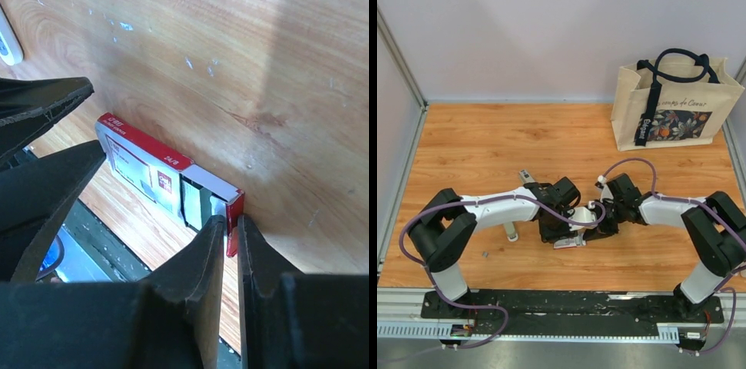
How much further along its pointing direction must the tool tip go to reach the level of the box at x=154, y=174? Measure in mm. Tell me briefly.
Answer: Looking down the gripper's axis, the fingertips are behind the box at x=154, y=174 by 27 millimetres.
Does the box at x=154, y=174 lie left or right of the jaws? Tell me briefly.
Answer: To bring the tool in line with the box at x=154, y=174, nudge it left.
